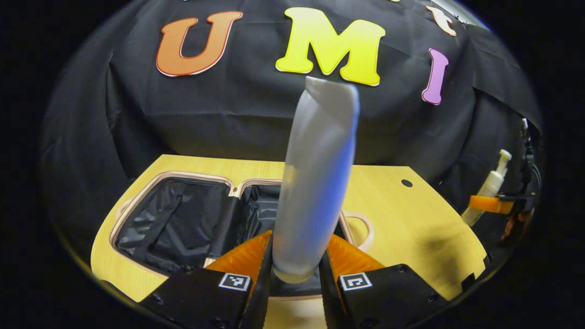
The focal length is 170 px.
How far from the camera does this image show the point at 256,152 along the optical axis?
56.5 centimetres

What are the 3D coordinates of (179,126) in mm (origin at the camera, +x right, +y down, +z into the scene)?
(-392, -144, 477)

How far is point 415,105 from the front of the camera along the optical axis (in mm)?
487

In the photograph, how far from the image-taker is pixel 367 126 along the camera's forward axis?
532 millimetres

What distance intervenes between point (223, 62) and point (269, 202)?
1.554ft

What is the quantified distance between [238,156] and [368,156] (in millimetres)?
486

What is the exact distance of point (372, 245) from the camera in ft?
1.033

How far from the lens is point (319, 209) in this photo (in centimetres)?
7.9

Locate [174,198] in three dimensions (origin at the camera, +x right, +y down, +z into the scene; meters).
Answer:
(-0.267, 0.088, 0.308)

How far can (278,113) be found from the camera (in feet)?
1.609

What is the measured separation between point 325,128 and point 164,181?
1.434ft

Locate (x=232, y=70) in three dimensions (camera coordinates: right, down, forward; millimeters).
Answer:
(-183, -312, 405)

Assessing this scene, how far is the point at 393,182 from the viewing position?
0.556 metres

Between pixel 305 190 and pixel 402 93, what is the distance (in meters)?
0.623

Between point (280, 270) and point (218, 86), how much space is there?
52.8cm

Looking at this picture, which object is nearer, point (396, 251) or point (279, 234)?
point (279, 234)

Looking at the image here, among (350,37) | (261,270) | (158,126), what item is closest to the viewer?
(261,270)

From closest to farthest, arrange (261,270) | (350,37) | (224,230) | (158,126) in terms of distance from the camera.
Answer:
(261,270)
(224,230)
(350,37)
(158,126)

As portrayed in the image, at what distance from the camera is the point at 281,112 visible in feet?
1.606

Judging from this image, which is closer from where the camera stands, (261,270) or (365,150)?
(261,270)

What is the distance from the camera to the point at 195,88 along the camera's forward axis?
1.366 feet

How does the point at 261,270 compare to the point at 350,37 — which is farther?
the point at 350,37

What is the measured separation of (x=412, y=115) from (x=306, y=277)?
0.689m
